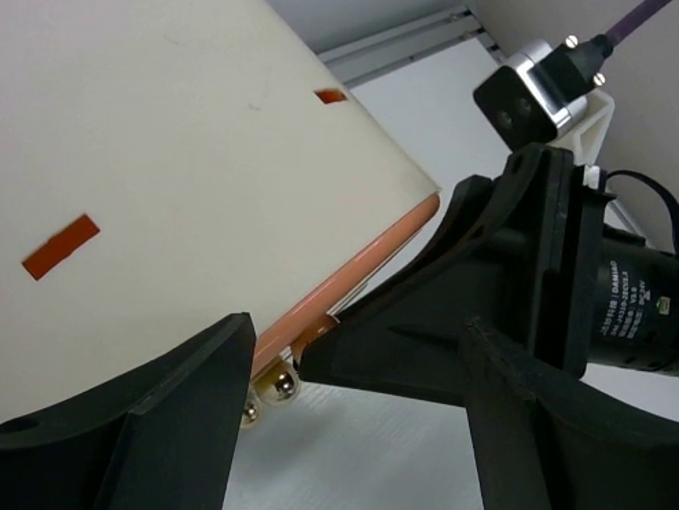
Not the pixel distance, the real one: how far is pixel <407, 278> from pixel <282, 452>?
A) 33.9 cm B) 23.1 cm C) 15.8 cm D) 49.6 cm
B
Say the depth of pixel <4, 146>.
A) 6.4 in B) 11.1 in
A
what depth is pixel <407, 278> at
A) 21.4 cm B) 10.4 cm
A
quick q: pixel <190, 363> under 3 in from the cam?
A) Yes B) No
B
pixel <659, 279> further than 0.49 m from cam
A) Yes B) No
B
